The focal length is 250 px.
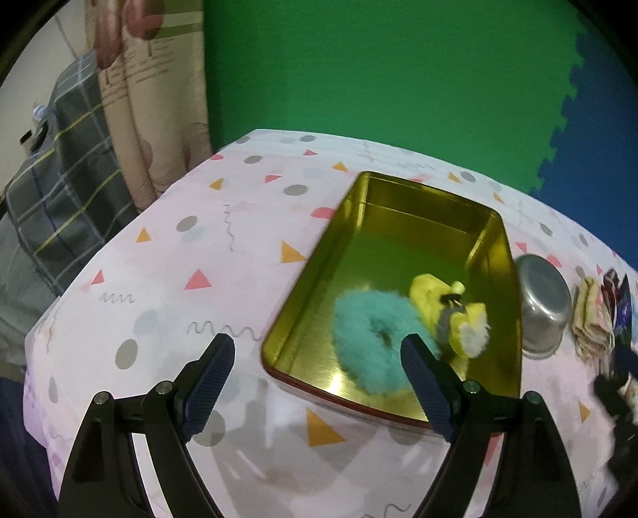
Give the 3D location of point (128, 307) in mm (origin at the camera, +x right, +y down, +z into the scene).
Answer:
(-203, 39, 204)

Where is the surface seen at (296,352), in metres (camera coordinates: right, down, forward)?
(-0.016, 0.063, 0.184)

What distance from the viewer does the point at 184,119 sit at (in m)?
0.396

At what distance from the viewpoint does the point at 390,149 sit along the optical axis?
1.326 ft

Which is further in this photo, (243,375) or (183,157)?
(183,157)

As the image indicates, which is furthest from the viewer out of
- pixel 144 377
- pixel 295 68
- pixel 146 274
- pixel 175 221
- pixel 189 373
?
pixel 295 68

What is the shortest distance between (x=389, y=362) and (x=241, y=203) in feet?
0.861

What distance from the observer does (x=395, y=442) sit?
0.138 meters

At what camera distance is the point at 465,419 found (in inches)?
2.15

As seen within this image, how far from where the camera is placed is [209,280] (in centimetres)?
22.7

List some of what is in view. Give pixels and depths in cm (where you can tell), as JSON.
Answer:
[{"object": "yellow soft slipper-like toy", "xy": [434, 302], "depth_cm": 18.0}, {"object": "teal fluffy ring", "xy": [370, 339]}, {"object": "gold tin tray", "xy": [431, 195], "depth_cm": 25.1}]

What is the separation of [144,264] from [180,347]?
0.131m

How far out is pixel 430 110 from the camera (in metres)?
0.339

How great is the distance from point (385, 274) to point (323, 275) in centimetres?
6.0

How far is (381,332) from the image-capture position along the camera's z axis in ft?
0.563

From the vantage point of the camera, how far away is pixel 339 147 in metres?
0.406

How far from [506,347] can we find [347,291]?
0.488 feet

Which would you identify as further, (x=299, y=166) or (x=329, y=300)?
(x=299, y=166)
